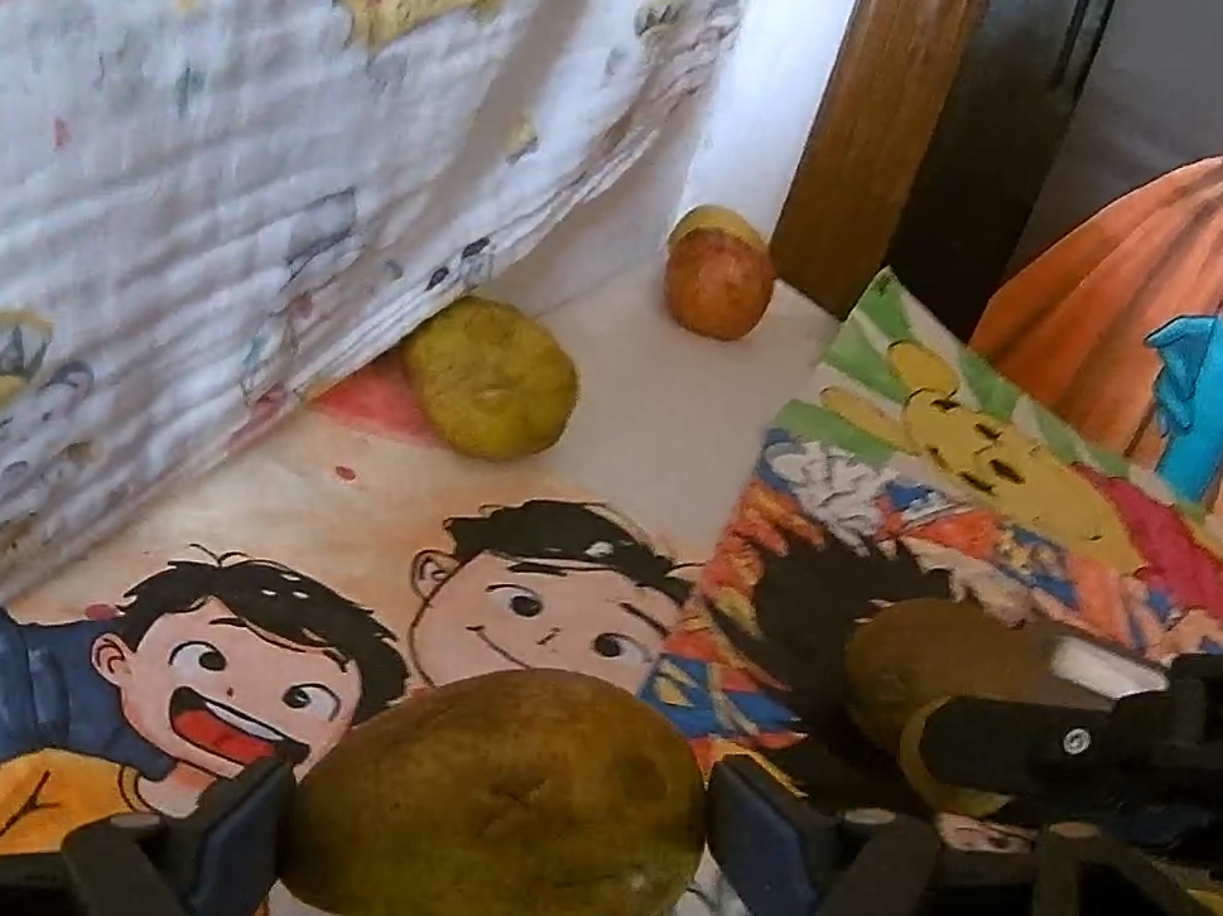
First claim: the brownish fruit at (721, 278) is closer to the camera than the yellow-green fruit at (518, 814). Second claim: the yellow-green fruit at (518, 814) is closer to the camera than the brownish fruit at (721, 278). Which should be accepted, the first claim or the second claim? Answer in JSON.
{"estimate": "the second claim"}
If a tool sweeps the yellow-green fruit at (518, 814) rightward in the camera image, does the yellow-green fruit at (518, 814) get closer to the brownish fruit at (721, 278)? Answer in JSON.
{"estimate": "yes"}
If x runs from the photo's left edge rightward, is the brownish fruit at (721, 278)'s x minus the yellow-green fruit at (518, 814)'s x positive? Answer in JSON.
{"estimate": "yes"}
